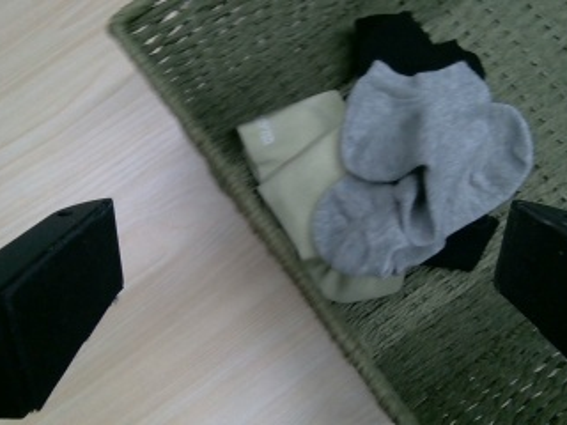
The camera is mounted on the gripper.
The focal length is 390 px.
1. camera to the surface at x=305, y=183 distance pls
Approximately 23.5cm
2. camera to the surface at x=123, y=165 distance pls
Approximately 28.1cm
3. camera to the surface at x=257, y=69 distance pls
Approximately 27.8cm
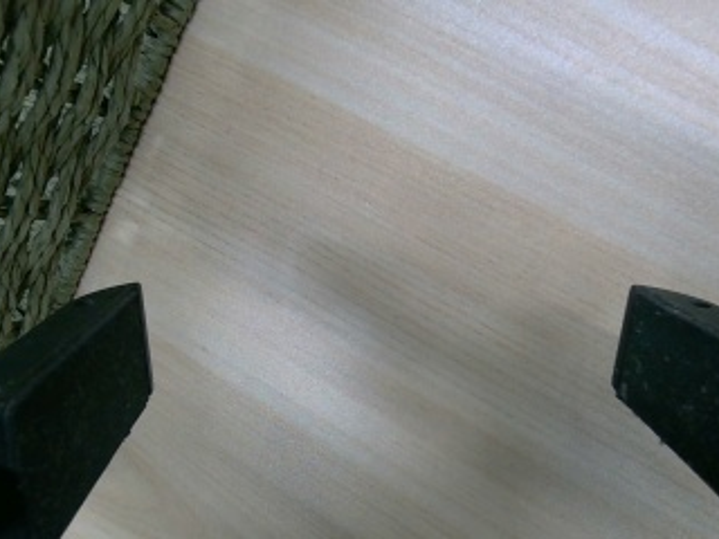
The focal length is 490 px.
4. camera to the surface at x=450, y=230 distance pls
Approximately 12.9cm
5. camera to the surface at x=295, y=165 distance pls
Approximately 13.5cm
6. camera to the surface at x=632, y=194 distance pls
Approximately 12.0cm
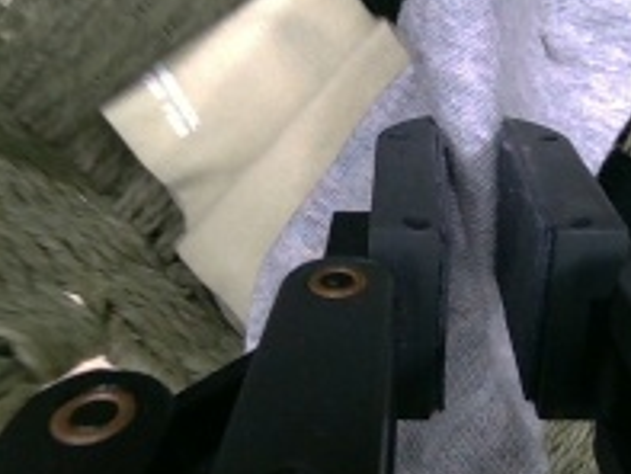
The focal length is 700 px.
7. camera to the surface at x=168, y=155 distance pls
Approximately 19.7cm
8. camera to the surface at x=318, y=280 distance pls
Approximately 7.9cm
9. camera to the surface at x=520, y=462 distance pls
Approximately 11.5cm
